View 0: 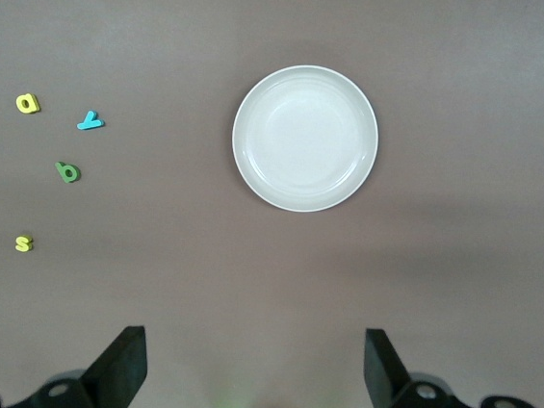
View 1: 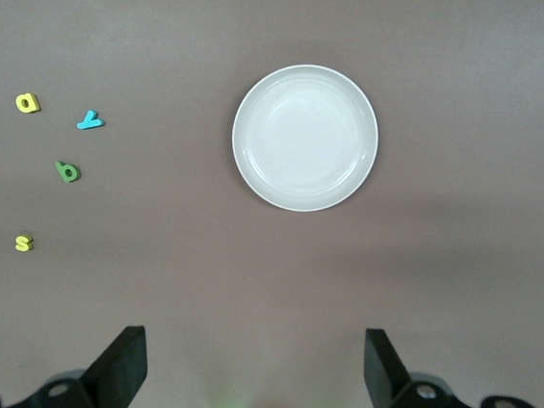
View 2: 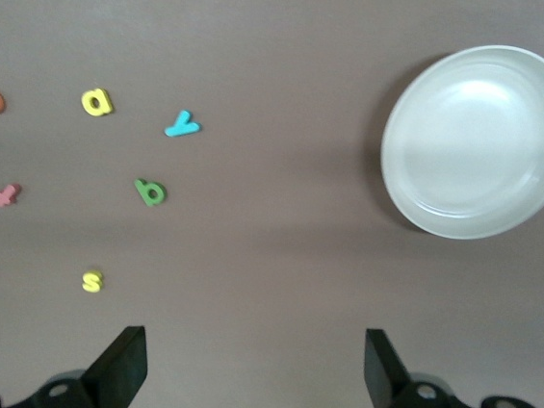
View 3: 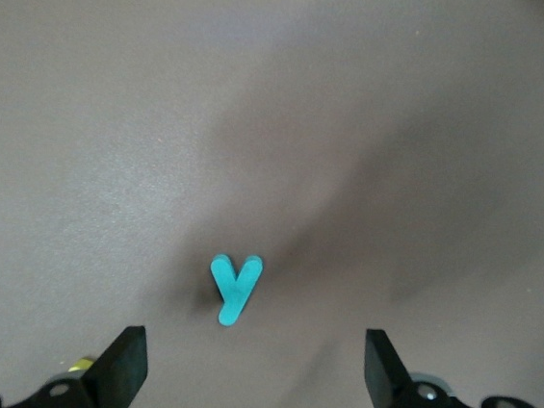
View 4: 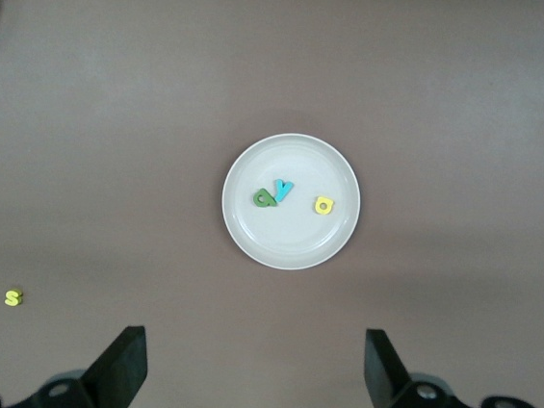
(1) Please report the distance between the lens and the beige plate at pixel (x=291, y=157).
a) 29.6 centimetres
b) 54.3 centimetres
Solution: b)
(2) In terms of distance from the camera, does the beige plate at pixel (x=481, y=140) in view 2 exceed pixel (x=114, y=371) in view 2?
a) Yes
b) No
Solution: a)
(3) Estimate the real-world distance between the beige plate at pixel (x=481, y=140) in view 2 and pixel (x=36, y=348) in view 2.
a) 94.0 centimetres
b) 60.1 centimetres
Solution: b)
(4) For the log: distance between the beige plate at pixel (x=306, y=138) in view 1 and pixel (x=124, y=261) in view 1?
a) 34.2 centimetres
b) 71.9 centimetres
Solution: a)
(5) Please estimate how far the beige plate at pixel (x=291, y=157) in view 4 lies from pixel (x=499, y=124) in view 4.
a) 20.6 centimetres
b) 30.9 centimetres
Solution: b)
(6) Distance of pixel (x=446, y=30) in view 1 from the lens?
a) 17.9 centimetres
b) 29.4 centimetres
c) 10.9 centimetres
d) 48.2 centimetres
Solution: d)
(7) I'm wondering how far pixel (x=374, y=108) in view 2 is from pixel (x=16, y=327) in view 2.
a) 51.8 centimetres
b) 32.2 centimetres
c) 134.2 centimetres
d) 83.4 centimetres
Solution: a)
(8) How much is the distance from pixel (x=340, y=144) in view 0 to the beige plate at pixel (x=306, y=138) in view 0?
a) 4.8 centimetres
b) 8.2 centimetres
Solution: a)
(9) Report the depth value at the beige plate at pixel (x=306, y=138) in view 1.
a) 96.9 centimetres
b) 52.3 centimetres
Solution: b)
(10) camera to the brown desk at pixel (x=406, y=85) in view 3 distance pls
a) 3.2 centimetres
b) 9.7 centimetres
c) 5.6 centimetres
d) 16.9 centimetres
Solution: d)
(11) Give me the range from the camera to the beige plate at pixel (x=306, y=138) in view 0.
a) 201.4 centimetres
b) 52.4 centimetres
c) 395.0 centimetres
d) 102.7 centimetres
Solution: b)
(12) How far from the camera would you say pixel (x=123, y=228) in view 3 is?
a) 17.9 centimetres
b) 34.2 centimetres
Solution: a)
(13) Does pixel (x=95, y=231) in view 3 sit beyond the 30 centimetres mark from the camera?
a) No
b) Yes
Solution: a)
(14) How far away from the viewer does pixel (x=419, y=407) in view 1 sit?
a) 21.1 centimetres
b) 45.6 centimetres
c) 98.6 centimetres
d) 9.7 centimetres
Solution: d)
